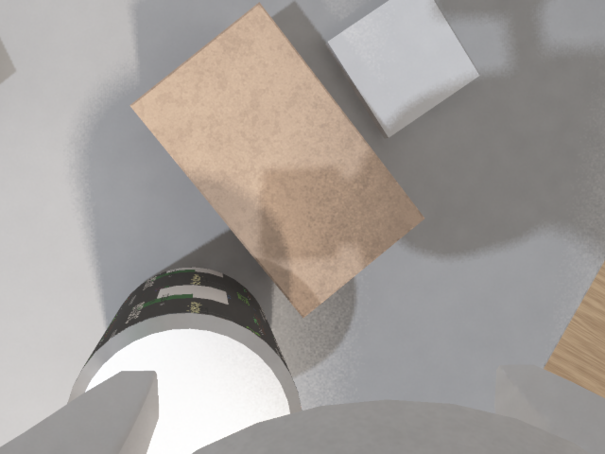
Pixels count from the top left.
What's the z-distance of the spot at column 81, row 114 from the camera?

About 29.7 centimeters

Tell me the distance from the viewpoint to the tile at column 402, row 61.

About 30.9 centimeters

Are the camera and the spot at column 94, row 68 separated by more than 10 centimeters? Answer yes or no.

Yes

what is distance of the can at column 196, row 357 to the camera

About 20.2 centimeters

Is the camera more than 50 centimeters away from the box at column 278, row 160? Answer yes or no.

No

